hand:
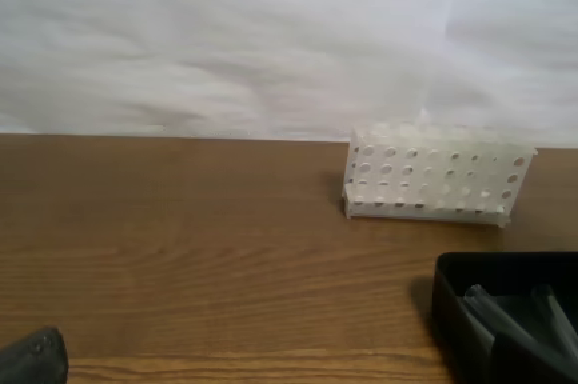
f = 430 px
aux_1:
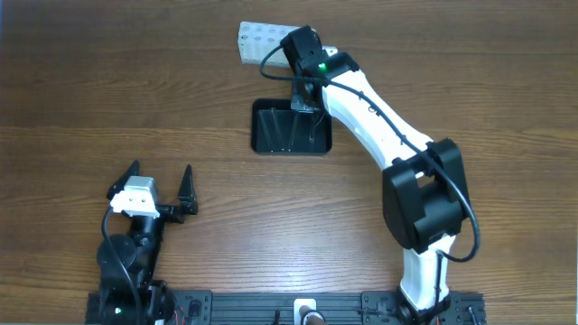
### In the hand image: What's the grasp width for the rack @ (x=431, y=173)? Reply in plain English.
In reality, the rack @ (x=431, y=173) is 10.2 cm wide.

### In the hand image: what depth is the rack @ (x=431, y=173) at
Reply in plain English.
From the lens, the rack @ (x=431, y=173) is about 46.0 cm away.

